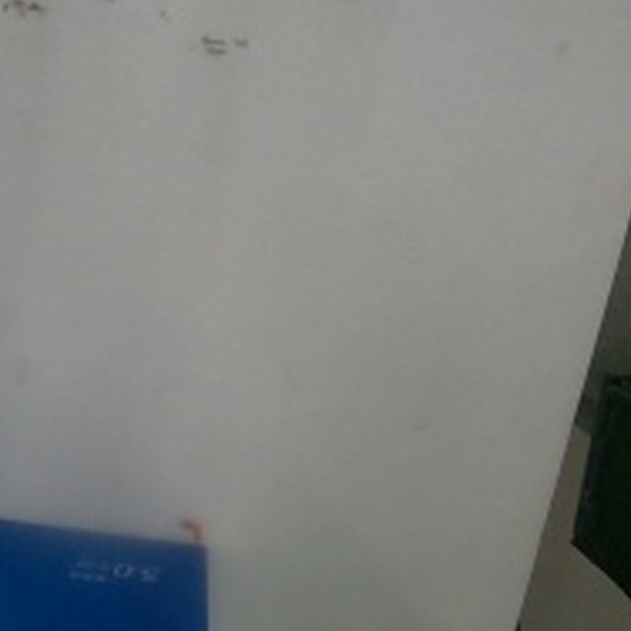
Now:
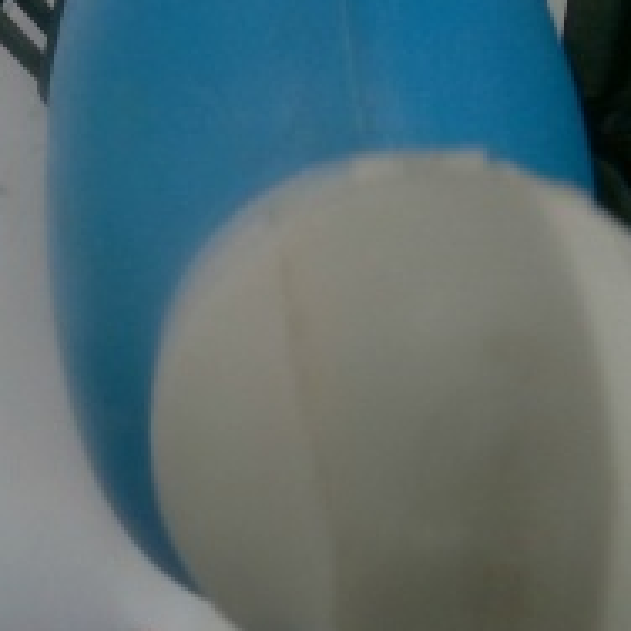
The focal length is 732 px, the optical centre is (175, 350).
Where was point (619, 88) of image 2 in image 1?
out of view
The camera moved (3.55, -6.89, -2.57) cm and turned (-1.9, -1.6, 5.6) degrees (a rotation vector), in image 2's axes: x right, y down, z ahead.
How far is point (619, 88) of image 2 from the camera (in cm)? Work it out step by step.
Match in image 1: out of view, so can't triangulate
Depth ≈ 39.3 cm
